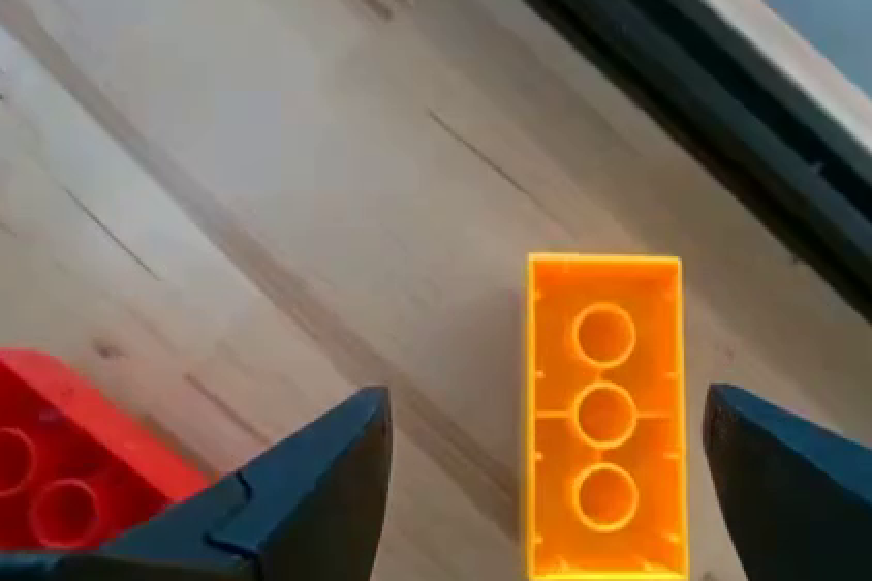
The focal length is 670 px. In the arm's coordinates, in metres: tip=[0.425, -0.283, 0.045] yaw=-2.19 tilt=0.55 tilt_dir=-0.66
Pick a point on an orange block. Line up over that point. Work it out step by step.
Orange block: at (606, 379)
Spot straight below the gripper: (541, 418)
Offset right in the image ≈ 0.013 m
Offset up in the image ≈ 0.008 m
Image right, in the arm's axes = (cos(yaw), sin(yaw)) = (cos(-2.19), sin(-2.19)) = (-0.580, -0.814)
Image up, in the arm's axes = (-sin(yaw), cos(yaw)) = (0.814, -0.580)
Move = offset right × image right + offset up × image up = 0.013 × (-0.580, -0.814) + 0.008 × (0.814, -0.580) = (-0.001, -0.015) m
New position = tip + move = (0.425, -0.283) + (-0.001, -0.015) = (0.424, -0.298) m
Distance to move = √((-0.001)² + (-0.015)²) = 0.015 m
Lined up before moving (within 0.02 m)? 0.015 < 0.02, so yes
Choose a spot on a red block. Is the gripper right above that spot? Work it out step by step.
Red block: at (27, 470)
Spot straight below the gripper: (541, 418)
Offset right in the image ≈ -0.098 m
Offset up in the image ≈ -0.010 m
Image right, in the arm's axes = (cos(yaw), sin(yaw)) = (cos(-2.19), sin(-2.19)) = (-0.580, -0.814)
Image up, in the arm's axes = (-sin(yaw), cos(yaw)) = (0.814, -0.580)
Move = offset right × image right + offset up × image up = -0.098 × (-0.580, -0.814) + (-0.010) × (0.814, -0.580) = (0.049, 0.086) m
New position = tip + move = (0.425, -0.283) + (0.049, 0.086) = (0.474, -0.197) m
Distance to move = √(0.049² + 0.086²) = 0.099 m
Lined up (within 0.02 m)? 0.099 ≥ 0.02, so no
